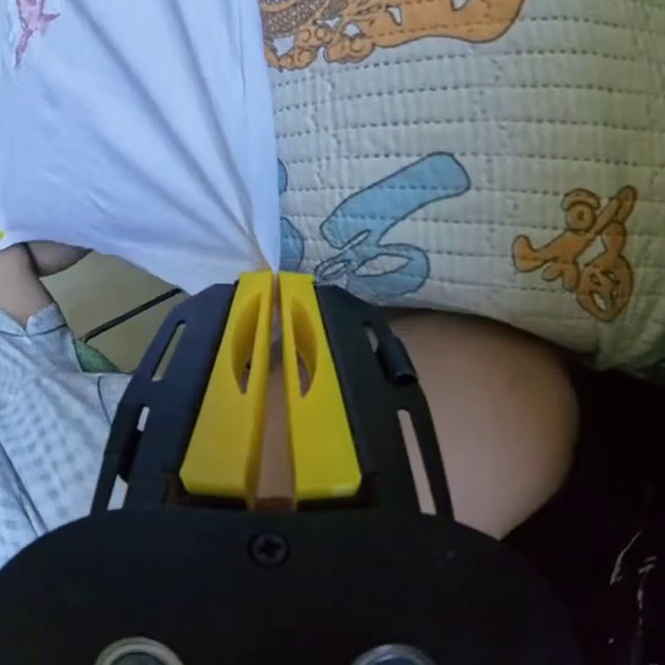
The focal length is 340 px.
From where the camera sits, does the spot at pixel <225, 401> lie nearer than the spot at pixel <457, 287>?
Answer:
yes
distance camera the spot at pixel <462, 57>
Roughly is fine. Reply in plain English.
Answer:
In camera coordinates, the spot at pixel <462, 57> has a depth of 10 centimetres.
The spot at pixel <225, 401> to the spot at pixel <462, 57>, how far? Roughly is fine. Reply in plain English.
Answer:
The distance separating the spot at pixel <225, 401> and the spot at pixel <462, 57> is roughly 15 centimetres.
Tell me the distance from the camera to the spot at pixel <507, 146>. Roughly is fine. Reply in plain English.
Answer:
Relative to the camera, the spot at pixel <507, 146> sits at a depth of 11 centimetres.
